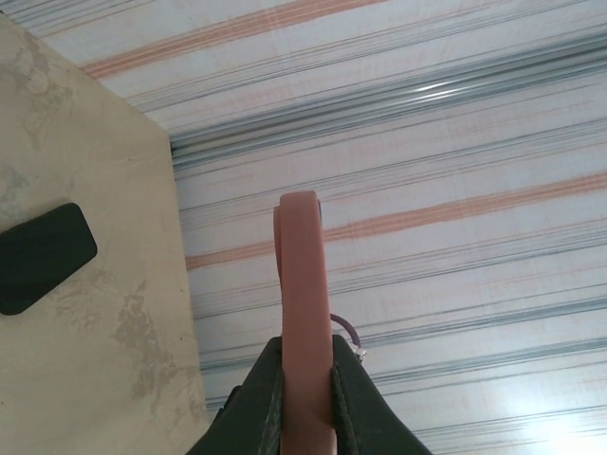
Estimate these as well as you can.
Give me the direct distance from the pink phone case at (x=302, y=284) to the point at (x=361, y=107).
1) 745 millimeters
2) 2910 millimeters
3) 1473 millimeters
1
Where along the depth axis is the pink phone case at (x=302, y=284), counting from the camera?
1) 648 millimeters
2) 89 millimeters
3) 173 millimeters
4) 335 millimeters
2
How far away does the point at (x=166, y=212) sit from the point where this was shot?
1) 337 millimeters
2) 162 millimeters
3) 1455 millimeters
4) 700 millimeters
4
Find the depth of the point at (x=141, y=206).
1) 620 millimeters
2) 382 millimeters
1
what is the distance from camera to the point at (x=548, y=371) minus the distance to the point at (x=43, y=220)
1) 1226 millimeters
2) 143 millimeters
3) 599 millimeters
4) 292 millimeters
4
